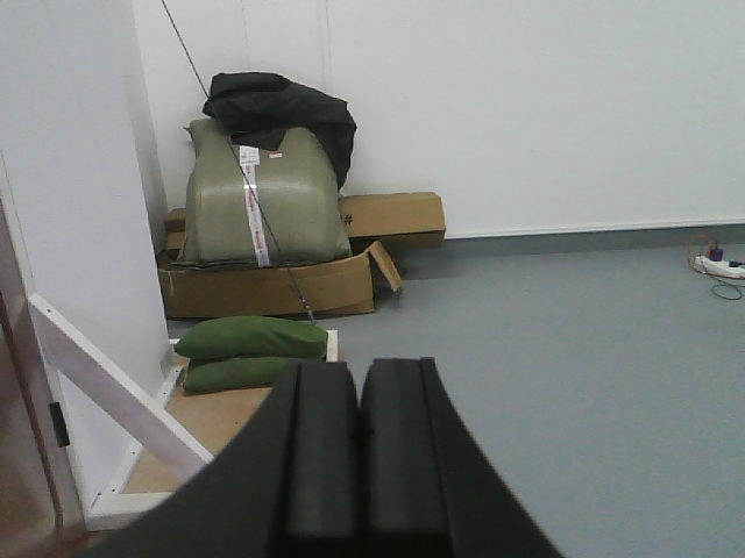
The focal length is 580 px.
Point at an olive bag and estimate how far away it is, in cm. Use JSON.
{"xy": [265, 192], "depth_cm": 208.9}
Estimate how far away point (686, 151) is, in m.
2.601
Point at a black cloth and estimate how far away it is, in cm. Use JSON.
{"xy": [281, 99], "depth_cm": 222.8}
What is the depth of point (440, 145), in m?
2.578
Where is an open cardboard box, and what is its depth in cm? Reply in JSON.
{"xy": [272, 292], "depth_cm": 215.6}
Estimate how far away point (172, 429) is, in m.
1.173
